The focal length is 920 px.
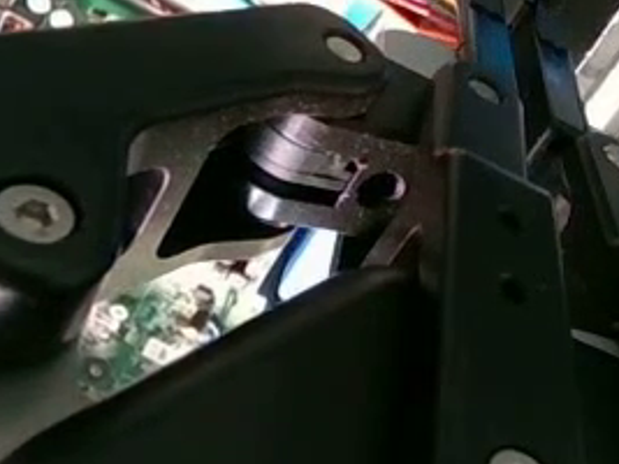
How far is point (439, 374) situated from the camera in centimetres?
7.2

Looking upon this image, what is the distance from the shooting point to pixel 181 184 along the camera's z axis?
99 millimetres

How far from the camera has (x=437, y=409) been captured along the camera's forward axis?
0.228 feet

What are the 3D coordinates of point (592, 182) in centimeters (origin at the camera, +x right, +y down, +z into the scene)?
(3.7, -0.6, 11.6)

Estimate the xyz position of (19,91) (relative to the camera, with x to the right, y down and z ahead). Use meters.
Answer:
(-0.025, -0.012, 0.083)

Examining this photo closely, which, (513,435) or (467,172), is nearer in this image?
(513,435)

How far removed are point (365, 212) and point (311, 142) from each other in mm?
12

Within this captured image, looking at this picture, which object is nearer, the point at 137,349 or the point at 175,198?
the point at 175,198

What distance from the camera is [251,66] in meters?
0.100

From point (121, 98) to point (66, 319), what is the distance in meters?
0.023

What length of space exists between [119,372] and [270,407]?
0.345m

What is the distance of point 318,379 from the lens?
0.251ft

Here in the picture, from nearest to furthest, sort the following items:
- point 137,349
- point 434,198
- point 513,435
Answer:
point 513,435 → point 434,198 → point 137,349

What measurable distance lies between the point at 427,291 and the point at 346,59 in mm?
37

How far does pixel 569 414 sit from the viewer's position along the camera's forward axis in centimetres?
7.3

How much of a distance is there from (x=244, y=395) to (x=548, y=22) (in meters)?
0.099

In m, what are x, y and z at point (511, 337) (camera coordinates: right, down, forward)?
(0.017, 0.009, 0.078)

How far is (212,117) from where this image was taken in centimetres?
9.4

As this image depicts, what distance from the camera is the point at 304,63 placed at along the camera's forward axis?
105 mm

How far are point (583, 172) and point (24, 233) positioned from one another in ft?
0.244

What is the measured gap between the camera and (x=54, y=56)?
0.088m

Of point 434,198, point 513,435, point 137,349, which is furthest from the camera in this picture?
point 137,349
